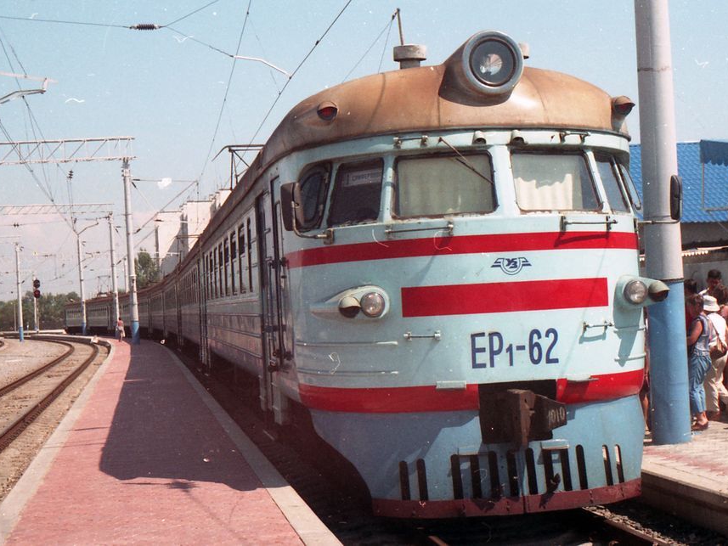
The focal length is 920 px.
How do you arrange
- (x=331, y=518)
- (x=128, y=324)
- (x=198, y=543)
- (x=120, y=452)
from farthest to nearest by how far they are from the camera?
(x=128, y=324), (x=120, y=452), (x=331, y=518), (x=198, y=543)

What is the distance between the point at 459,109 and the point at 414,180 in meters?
0.59

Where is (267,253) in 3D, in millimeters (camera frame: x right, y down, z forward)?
(-889, -180, 8448)

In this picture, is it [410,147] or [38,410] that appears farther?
[38,410]

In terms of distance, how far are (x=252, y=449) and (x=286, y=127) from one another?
3612mm

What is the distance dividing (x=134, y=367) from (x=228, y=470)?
16809mm

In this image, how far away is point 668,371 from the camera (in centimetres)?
871

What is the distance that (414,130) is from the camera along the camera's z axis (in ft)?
21.3

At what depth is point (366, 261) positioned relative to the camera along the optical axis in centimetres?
645

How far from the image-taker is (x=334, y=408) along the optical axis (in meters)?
6.65

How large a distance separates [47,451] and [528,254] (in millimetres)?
6460

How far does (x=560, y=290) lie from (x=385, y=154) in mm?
1563

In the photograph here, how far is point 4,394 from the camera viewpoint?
20.0 m

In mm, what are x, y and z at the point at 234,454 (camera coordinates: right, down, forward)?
(-1289, 1814, 9187)

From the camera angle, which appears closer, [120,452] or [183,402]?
[120,452]

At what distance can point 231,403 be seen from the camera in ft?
50.5

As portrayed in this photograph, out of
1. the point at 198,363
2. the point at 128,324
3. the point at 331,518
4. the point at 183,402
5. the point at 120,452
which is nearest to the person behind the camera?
the point at 331,518

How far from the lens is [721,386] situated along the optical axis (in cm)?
972

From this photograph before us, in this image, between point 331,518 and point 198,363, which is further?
point 198,363

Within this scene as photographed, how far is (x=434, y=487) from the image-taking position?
6108 mm

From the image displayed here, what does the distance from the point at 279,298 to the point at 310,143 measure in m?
1.56

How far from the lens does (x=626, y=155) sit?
7.15 m

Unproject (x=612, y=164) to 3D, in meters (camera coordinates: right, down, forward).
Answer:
(1.89, -0.83, 6.98)
